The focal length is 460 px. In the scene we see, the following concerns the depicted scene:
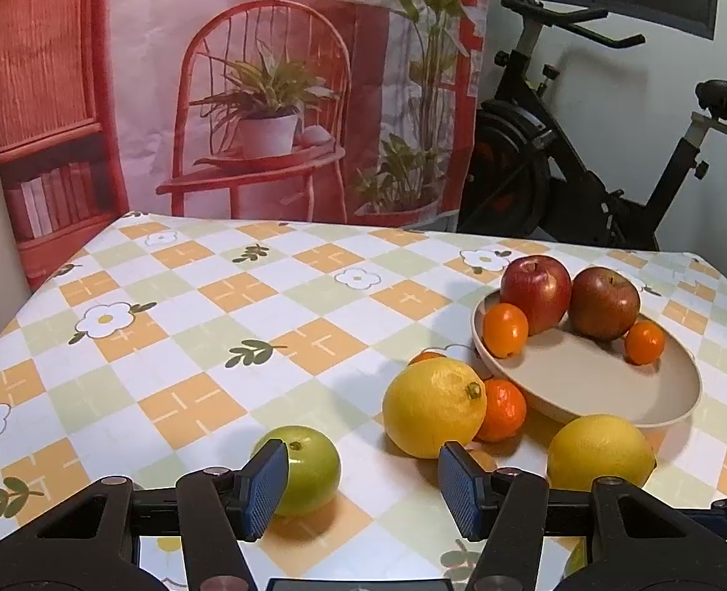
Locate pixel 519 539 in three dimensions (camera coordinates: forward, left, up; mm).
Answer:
(69, -27, -42)

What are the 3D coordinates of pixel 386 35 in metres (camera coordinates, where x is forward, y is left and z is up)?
(1.011, -0.053, 0.642)

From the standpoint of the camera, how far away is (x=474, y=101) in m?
1.331

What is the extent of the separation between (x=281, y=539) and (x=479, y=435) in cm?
13.0

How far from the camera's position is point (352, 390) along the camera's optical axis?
0.310 metres

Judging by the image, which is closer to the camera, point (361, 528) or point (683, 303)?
point (361, 528)

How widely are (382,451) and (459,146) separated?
1.285 metres

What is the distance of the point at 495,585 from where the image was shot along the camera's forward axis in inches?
2.20

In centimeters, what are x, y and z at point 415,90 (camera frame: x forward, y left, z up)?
(116.2, -13.7, 55.6)

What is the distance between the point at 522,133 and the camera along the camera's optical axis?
53.01 inches

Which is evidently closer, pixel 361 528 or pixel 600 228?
pixel 361 528

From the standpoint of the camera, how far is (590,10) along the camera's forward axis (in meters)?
0.906

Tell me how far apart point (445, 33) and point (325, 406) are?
1195 millimetres

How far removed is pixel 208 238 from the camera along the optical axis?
20.34 inches

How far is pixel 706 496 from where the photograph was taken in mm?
227

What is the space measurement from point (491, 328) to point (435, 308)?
83 mm

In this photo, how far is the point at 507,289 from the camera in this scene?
360 mm

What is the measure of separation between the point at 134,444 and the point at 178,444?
1.16 inches

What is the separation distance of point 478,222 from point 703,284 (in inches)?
43.58

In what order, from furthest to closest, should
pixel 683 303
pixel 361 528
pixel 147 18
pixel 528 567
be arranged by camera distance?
pixel 147 18, pixel 683 303, pixel 361 528, pixel 528 567

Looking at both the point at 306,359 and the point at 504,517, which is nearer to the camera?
the point at 504,517

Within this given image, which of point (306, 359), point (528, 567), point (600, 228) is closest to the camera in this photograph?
point (528, 567)

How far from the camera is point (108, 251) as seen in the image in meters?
0.483
